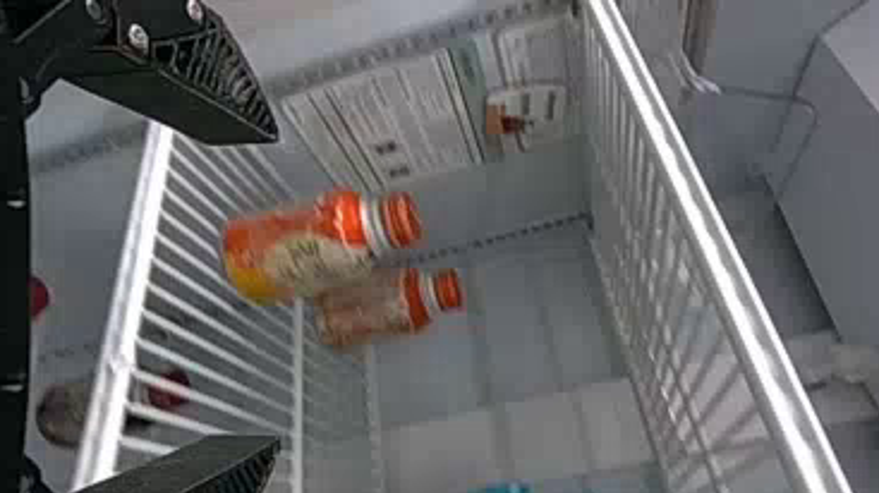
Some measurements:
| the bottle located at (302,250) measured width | 5.6 cm. |
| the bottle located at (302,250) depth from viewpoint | 33.9 cm. |
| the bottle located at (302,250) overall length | 13.1 cm. |
